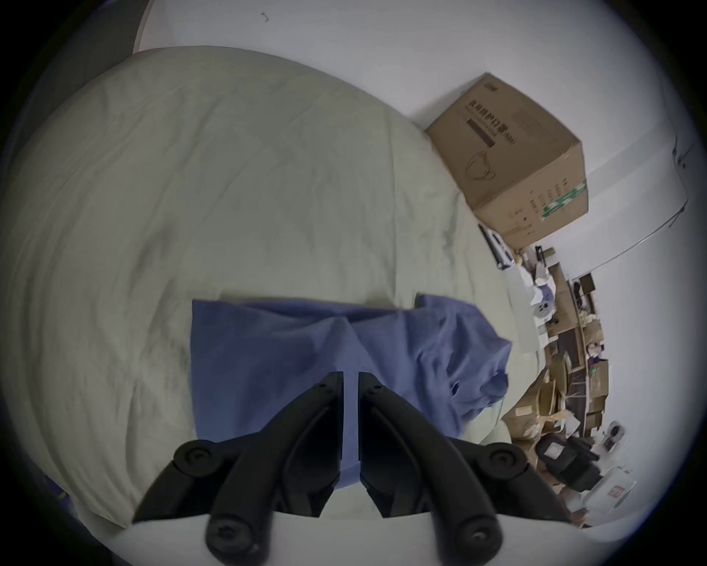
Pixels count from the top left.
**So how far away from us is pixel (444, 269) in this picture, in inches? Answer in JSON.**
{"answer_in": 13.2}

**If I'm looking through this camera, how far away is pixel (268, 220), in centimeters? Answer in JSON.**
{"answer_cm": 19.2}

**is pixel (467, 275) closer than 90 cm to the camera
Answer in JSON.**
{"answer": true}

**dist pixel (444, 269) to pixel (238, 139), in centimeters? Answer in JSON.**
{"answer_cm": 37.2}

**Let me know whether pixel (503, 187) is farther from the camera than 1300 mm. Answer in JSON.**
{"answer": false}

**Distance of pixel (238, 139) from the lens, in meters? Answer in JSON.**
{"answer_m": 0.206}

